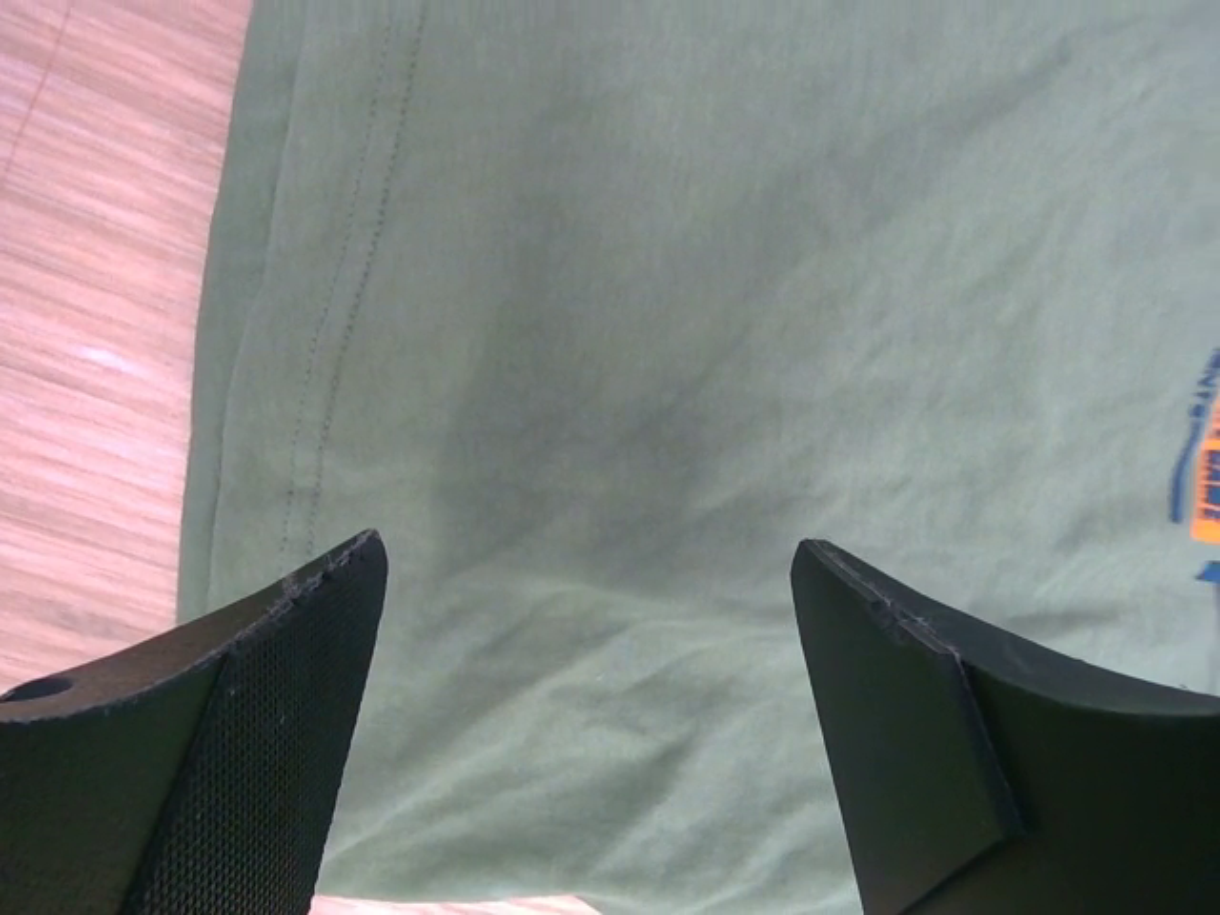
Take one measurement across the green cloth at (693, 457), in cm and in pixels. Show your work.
Actual size ≈ 25.8 cm
Opposite edges: (191, 457), (1177, 457)
Apparent size = 1177 - 191 = 986 px
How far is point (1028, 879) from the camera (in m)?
0.073
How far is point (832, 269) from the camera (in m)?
0.182
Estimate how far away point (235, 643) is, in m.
0.090
